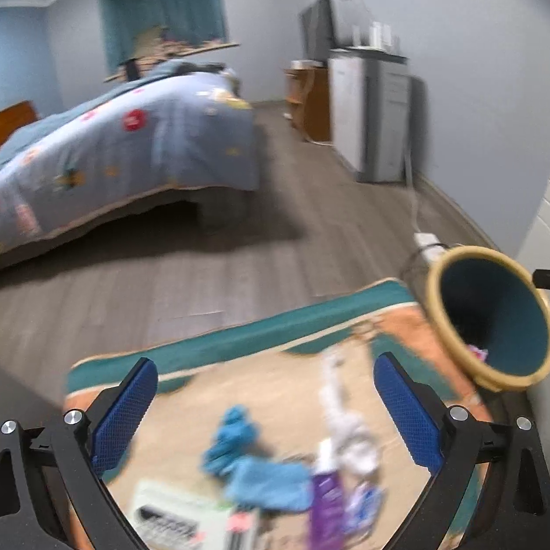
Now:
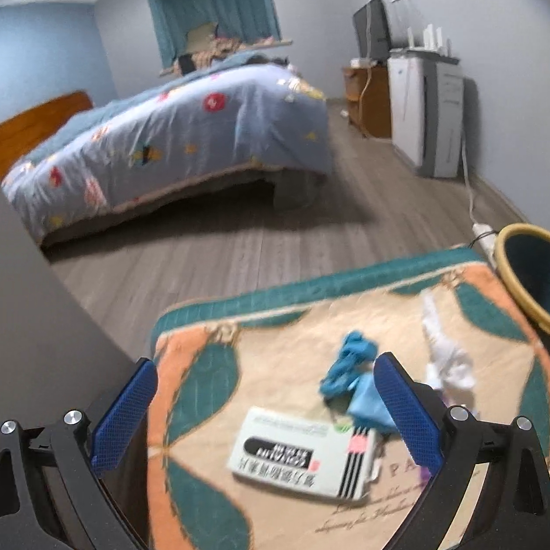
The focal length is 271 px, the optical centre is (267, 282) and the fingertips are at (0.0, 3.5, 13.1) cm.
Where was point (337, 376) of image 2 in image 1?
[211, 458]
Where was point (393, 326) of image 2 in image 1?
[286, 394]
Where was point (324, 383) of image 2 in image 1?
[202, 463]
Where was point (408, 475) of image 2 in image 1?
[297, 549]
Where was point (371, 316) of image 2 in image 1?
[262, 382]
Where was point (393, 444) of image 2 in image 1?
[283, 519]
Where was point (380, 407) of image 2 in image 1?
[260, 490]
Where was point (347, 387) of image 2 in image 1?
[222, 470]
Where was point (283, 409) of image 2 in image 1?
[172, 480]
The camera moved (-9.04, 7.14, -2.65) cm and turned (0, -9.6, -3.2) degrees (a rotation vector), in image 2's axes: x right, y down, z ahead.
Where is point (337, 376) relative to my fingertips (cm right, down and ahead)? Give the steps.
In image 1: (211, 458)
Lens distortion: too large to triangulate
Depth ≈ 24.2 cm
Right of the camera ≈ 6.7 cm
Down from the camera ≈ 8.9 cm
Offset = (right, down, depth) - fingertips = (6.7, 8.9, 24.2) - (0.0, 3.5, 13.1) = (6.7, 5.4, 11.1) cm
If I closed now, would that point be between the fingertips? no
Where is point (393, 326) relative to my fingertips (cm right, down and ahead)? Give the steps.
In image 1: (286, 394)
Lens distortion: large, but it mostly cancels out here
With the camera's turn undone = (286, 394) rotated by (0, 9.6, 3.2) degrees = (326, 399)
Shift in y = 399 - 326 = 73 px
Pixels from centre = 399 - 282 = 117 px
Depth = (focal length · move down - pixels from centre · move ahead) / shift = (271 · 7.14 - 117 · (-2.65)) / 73 = (1934.94 - (-310.05)) / 73 = 2244.99 / 73 = 30.8 cm
Right of the camera ≈ 15.7 cm
Down from the camera ≈ 5.5 cm
Offset = (right, down, depth) - fingertips = (15.7, 5.5, 30.8) - (0.0, 3.5, 13.1) = (15.7, 2.0, 17.7) cm
If I closed now, would that point be between the fingertips? no
